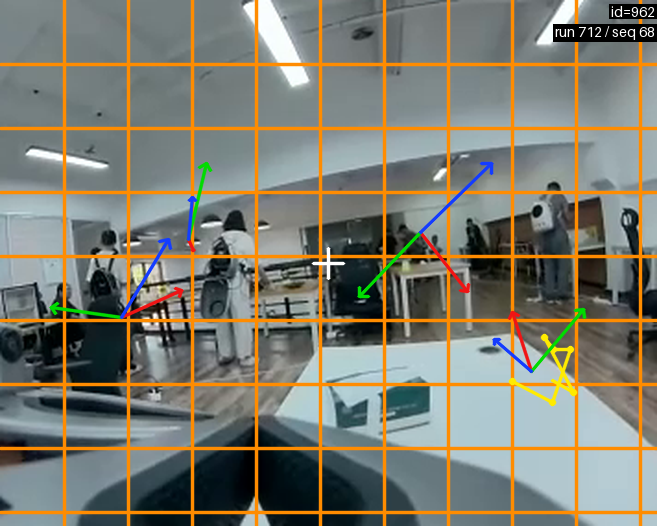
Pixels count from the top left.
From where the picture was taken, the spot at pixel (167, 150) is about 4.04 meters away.
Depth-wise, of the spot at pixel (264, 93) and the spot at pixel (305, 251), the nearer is the spot at pixel (264, 93).
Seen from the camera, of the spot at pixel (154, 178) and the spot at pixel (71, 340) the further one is the spot at pixel (154, 178).
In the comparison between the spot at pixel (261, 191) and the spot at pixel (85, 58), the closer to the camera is the spot at pixel (85, 58).
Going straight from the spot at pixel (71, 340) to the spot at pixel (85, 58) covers 3.73 meters.
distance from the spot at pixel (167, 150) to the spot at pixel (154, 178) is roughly 0.54 meters
